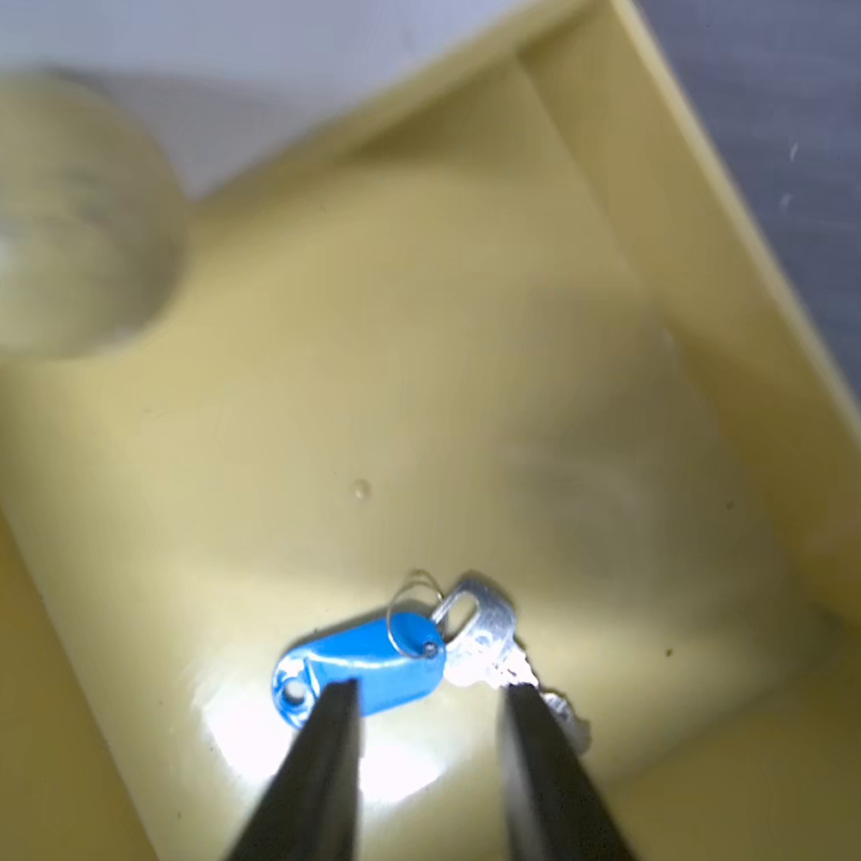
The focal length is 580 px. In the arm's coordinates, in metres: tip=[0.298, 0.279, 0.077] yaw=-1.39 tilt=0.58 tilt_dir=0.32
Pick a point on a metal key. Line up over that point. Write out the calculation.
Metal key: at (485, 651)
Going straight down, the gripper lands at: (469, 606)
Offset right in the picture: about 0.004 m
Offset up in the picture: about -0.011 m
Picture right, in the arm's axes = (cos(yaw), sin(yaw)) = (cos(-1.39), sin(-1.39)) = (0.180, -0.984)
Picture up, in the arm's axes = (-sin(yaw), cos(yaw)) = (0.984, 0.180)
Move = offset right * picture right + offset up * picture up = 0.004 * (0.180, -0.984) + (-0.011) * (0.984, 0.180) = (-0.010, -0.006) m
New position = tip + move = (0.298, 0.279) + (-0.010, -0.006) = (0.288, 0.273) m
Distance to move = sqrt((-0.010)^2 + (-0.006)^2) = 0.012 m
Lined up before the move (within 0.02 m)? 0.012 < 0.02, so yes
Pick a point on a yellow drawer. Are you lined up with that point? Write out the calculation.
Yellow drawer: at (480, 355)
Going straight down, the gripper lands at: (469, 606)
Offset right in the picture: about 0.003 m
Offset up in the picture: about 0.063 m
Picture right, in the arm's axes = (cos(yaw), sin(yaw)) = (cos(-1.39), sin(-1.39)) = (0.180, -0.984)
Picture up, in the arm's axes = (-sin(yaw), cos(yaw)) = (0.984, 0.180)
Move = offset right * picture right + offset up * picture up = 0.003 * (0.180, -0.984) + 0.063 * (0.984, 0.180) = (0.063, 0.008) m
New position = tip + move = (0.298, 0.279) + (0.063, 0.008) = (0.361, 0.287) m
Distance to move = sqrt(0.063^2 + 0.008^2) = 0.064 m
Lined up (within 0.02 m)? 0.064 >= 0.02, so no
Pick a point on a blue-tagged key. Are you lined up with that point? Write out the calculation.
Blue-tagged key: at (394, 663)
Going straight down, the gripper lands at: (469, 606)
Offset right in the picture: about -0.020 m
Offset up in the picture: about -0.013 m
Picture right, in the arm's axes = (cos(yaw), sin(yaw)) = (cos(-1.39), sin(-1.39)) = (0.180, -0.984)
Picture up, in the arm's axes = (-sin(yaw), cos(yaw)) = (0.984, 0.180)
Move = offset right * picture right + offset up * picture up = -0.020 * (0.180, -0.984) + (-0.013) * (0.984, 0.180) = (-0.016, 0.017) m
New position = tip + move = (0.298, 0.279) + (-0.016, 0.017) = (0.282, 0.296) m
Distance to move = sqrt((-0.016)^2 + 0.017^2) = 0.023 m
Lined up (within 0.02 m)? 0.023 >= 0.02, so no
